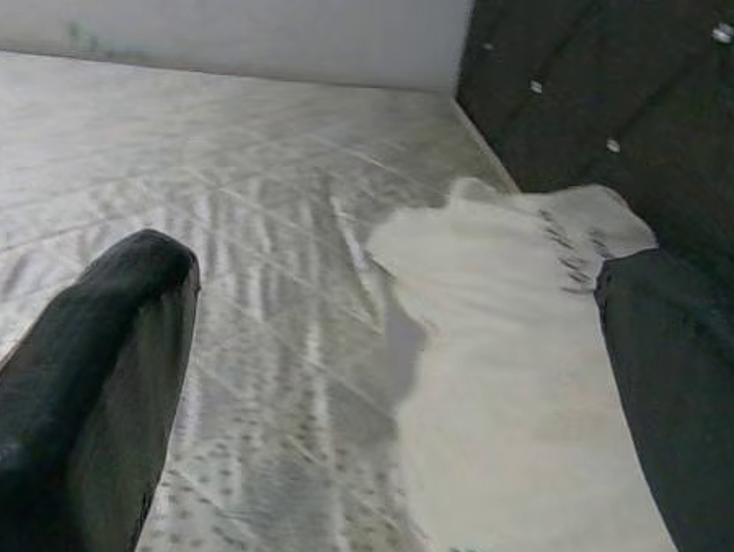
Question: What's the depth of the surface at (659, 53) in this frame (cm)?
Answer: 76.8 centimetres

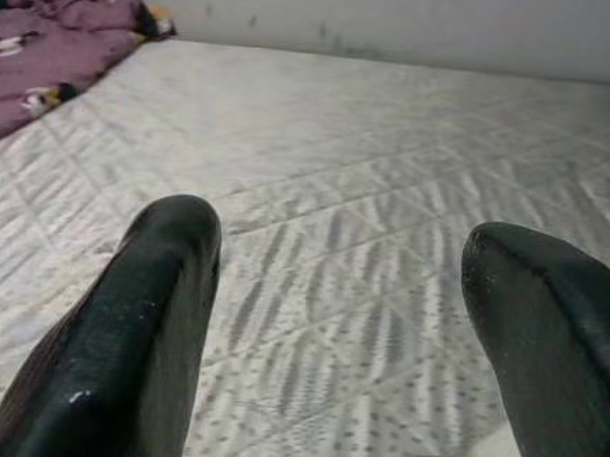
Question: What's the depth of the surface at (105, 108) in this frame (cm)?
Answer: 108.5 centimetres

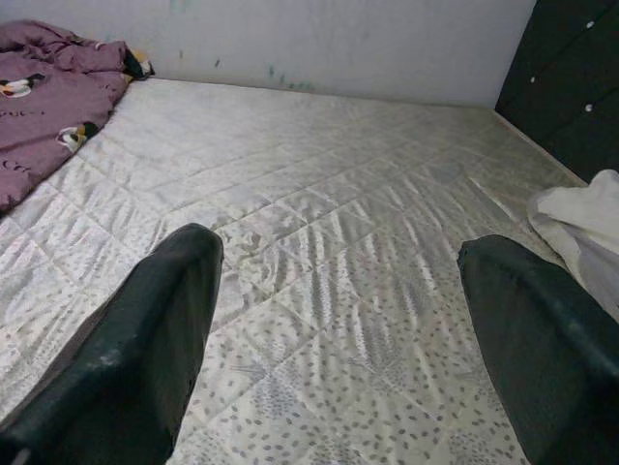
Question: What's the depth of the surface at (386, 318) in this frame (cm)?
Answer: 59.7 centimetres

